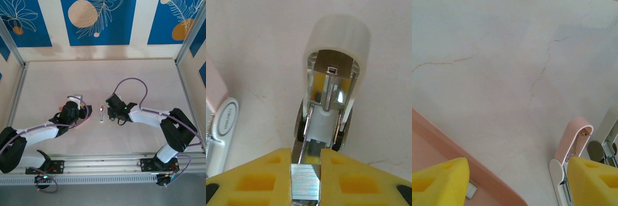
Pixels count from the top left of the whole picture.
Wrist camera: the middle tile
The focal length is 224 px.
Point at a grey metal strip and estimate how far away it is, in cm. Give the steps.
Location: (305, 186)
Edges: (305, 164), (305, 199)
Apparent size = 199 − 164 = 35 px
True size ≈ 1.6 cm
Depth = focal length × true size ÷ apparent size = 224 × 1.6 ÷ 35 = 10.2 cm
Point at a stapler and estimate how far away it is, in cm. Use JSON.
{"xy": [208, 109], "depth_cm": 12.5}
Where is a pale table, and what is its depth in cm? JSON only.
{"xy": [407, 1], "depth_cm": 13.7}
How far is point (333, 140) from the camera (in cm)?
11.6
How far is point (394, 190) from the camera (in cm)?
6.0
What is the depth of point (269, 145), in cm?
14.1
